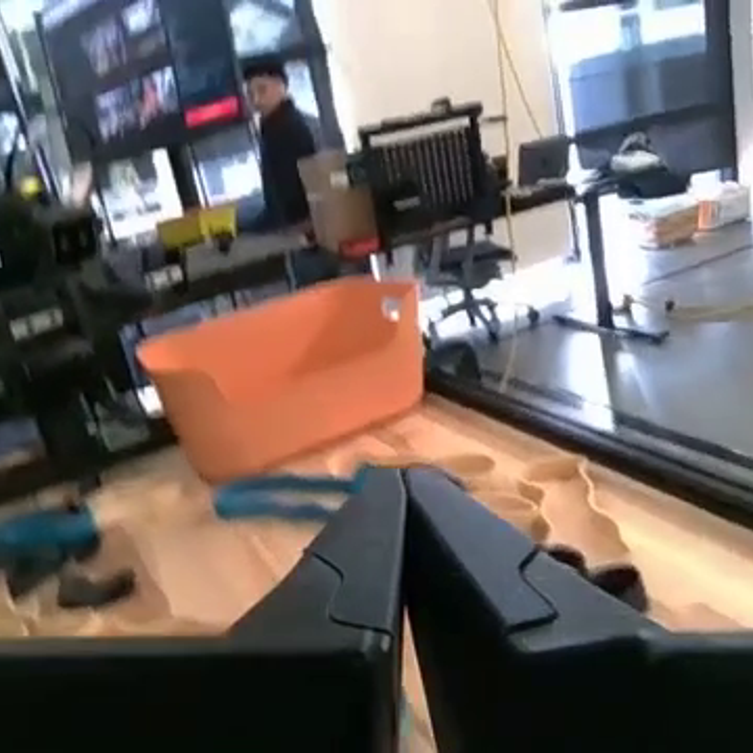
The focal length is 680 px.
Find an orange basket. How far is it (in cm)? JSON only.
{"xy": [341, 373], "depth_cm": 63.4}
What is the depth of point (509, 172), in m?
2.880
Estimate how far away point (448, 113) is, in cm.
245.4
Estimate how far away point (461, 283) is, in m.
3.616
